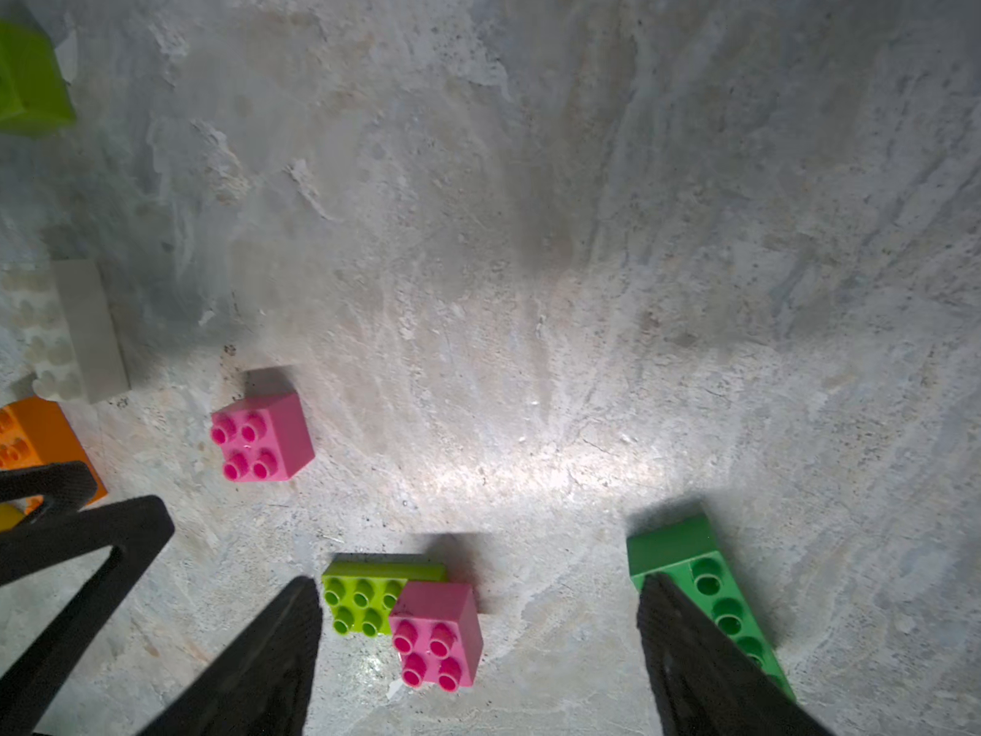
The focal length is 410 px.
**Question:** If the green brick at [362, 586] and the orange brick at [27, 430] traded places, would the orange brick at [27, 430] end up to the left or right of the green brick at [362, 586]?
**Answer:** right

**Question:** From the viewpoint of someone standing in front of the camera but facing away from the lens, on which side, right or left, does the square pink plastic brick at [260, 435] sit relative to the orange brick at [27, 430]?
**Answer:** right

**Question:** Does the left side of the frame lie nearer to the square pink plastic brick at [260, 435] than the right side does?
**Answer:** yes

